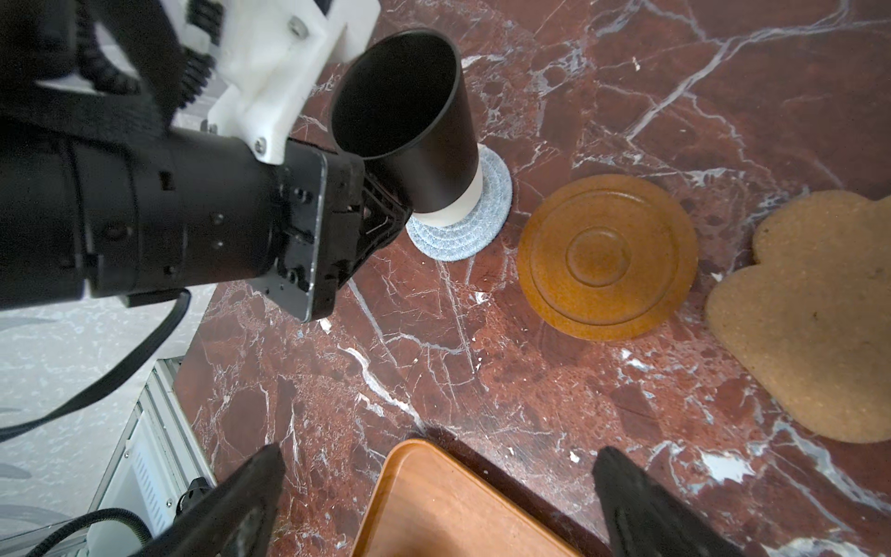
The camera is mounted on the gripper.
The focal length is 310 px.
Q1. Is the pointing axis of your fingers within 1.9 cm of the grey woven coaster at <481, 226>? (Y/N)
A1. N

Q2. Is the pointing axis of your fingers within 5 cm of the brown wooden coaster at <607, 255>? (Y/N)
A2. N

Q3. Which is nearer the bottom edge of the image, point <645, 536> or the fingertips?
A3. point <645, 536>

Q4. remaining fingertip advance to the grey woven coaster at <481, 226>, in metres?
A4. 0.195 m

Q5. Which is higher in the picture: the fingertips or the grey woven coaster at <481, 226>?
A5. the grey woven coaster at <481, 226>

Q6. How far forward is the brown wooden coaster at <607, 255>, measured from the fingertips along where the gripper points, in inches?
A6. 5.4 in

